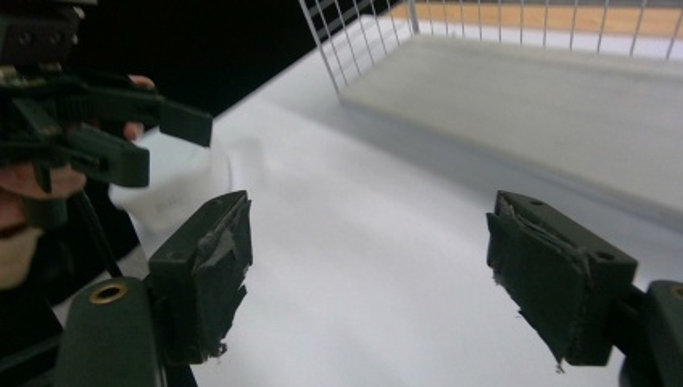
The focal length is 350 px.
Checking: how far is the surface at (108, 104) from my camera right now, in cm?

Approximately 23.2 centimeters.

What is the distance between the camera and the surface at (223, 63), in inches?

It's about 37.7 inches away.

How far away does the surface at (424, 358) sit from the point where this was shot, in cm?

I'd estimate 21.9 centimeters.

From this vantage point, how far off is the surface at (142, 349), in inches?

It's about 2.0 inches away.

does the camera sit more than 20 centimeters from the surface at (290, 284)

yes

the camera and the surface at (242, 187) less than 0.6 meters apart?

yes

